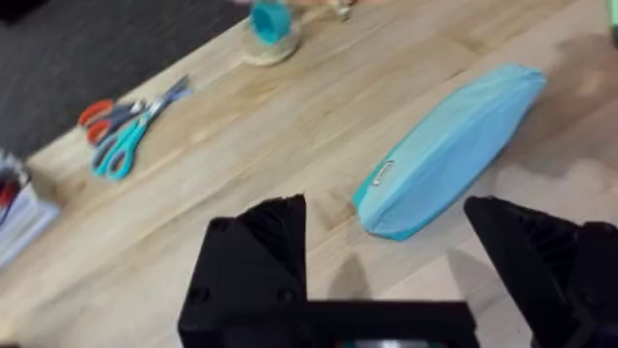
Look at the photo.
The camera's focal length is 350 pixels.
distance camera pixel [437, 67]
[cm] The camera is 47.2 centimetres from pixel [437, 67].
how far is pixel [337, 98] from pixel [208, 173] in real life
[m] About 0.214 metres.
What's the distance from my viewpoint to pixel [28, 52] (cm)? 232.8 centimetres, roughly.
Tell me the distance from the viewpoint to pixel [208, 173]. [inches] Its depth is about 20.0 inches.
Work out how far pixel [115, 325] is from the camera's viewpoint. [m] Its depth is about 0.456 metres.
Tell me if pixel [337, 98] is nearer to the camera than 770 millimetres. yes
